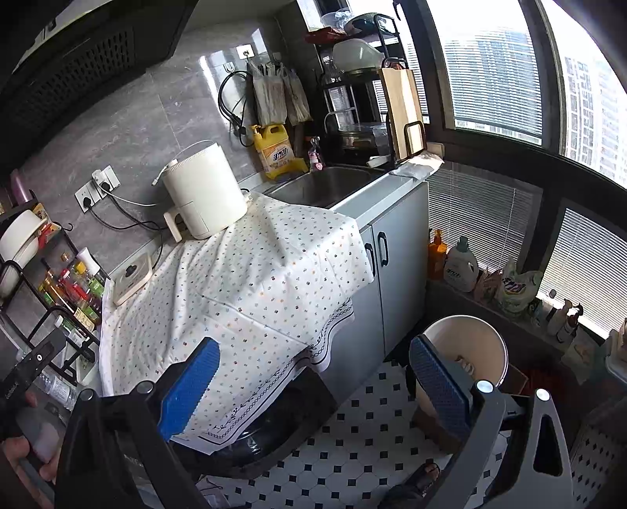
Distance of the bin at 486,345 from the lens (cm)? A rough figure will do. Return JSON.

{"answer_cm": 49}

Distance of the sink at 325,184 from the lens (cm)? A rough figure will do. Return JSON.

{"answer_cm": 92}

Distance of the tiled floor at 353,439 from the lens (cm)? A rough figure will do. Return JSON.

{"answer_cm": 92}

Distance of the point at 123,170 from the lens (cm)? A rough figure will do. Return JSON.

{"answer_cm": 60}

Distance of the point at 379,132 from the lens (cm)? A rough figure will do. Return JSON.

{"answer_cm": 67}

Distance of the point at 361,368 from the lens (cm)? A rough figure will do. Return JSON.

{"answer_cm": 98}

